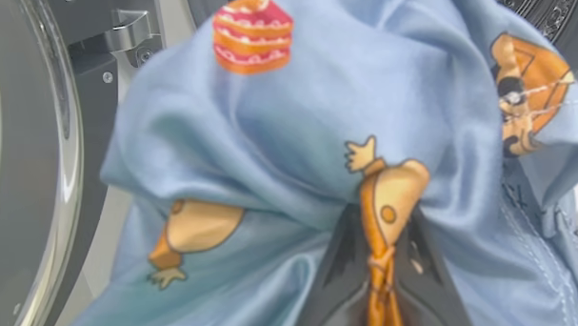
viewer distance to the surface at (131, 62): 14 inches
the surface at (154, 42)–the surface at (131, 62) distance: 1 inch
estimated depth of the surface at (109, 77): 12 inches
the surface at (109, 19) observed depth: 12 inches
